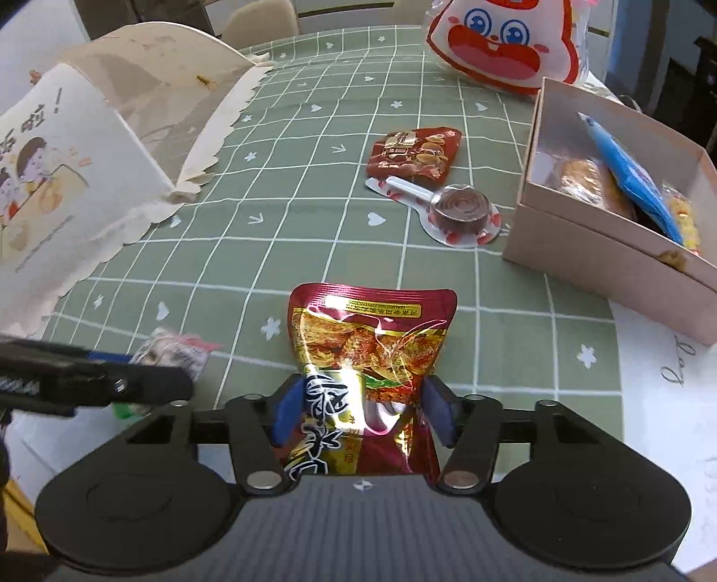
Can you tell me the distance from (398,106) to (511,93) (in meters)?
0.157

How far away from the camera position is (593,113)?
234 mm

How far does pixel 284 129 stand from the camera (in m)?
0.347

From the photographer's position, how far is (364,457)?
0.123 meters

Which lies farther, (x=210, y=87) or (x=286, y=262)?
(x=210, y=87)

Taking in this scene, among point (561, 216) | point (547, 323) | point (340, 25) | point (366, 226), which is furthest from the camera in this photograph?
point (340, 25)

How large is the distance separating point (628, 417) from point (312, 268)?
9.24 inches

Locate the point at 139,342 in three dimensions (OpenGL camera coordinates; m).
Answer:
(-0.178, -0.032, -0.221)

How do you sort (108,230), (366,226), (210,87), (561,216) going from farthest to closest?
(210,87)
(108,230)
(366,226)
(561,216)

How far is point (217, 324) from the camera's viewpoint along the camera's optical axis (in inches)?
8.61

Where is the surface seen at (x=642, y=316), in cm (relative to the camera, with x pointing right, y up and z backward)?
(19.8, -1.0, -17.6)

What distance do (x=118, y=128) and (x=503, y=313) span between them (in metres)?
0.408

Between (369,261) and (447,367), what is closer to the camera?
(447,367)

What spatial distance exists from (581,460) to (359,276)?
18.4 cm

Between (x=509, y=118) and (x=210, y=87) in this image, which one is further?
(x=210, y=87)

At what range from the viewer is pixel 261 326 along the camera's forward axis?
0.213 m

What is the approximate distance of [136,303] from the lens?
24.1cm

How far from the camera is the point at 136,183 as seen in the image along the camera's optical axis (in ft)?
0.939

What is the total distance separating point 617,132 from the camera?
233 millimetres

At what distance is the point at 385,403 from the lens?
0.445 feet

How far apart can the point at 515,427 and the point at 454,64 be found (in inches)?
17.93

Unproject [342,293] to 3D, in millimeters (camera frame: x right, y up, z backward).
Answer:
(-10, 4, -160)

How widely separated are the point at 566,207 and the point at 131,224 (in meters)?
0.391
